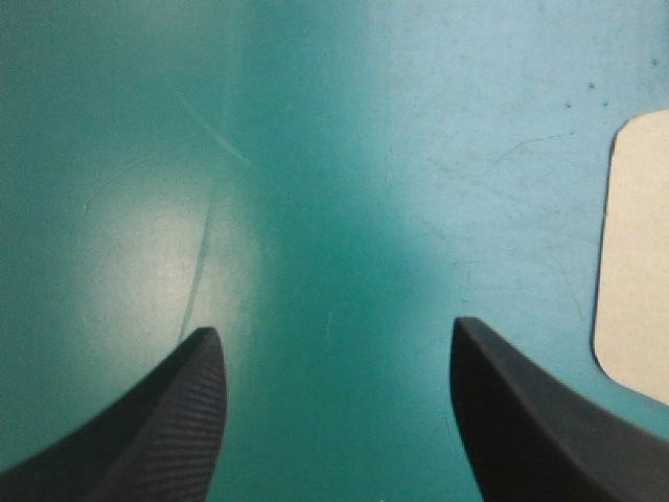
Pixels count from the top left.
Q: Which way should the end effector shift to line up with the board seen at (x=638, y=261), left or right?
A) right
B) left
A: A)
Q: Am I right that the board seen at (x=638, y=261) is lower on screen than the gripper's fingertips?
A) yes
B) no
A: B)
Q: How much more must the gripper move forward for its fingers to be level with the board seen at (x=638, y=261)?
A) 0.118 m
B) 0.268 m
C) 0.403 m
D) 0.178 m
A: A)
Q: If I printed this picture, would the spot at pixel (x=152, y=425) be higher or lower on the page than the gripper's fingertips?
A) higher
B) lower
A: B)
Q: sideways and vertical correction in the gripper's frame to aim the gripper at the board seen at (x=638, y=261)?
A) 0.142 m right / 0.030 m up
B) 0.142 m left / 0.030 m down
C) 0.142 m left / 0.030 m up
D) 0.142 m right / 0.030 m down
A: D)
